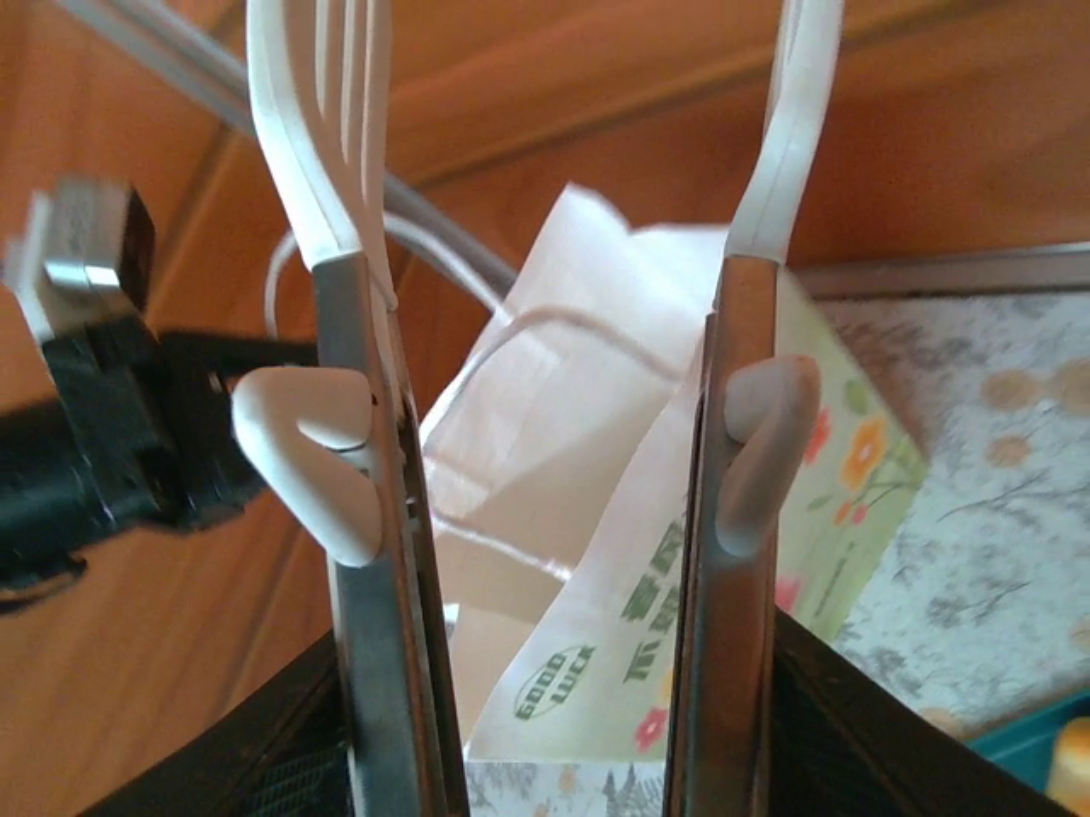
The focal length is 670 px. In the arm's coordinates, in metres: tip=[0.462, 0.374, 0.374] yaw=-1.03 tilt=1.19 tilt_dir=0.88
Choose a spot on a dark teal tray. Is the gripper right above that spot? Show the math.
Dark teal tray: pixel (1019, 748)
Spot straight below the gripper: (561, 636)
Error right in the picture ~ 0.004 m
Error up in the picture ~ 0.017 m (measured parallel to the ground, though from here the point appears below the landing spot)
Picture right, in the arm's axes = (cos(yaw), sin(yaw)) = (cos(-1.03), sin(-1.03)) = (0.515, -0.857)
Picture up, in the arm's axes = (-sin(yaw), cos(yaw)) = (0.857, 0.515)
Move = error right * picture right + error up * picture up = 0.004 * (0.515, -0.857) + 0.017 * (0.857, 0.515) = (0.017, 0.005) m
New position = tip + move = (0.462, 0.374) + (0.017, 0.005) = (0.479, 0.379) m
Length of the move = sqrt(0.017**2 + 0.005**2) = 0.018 m
Lined up (within 0.02 m)? 0.018 < 0.02, so yes
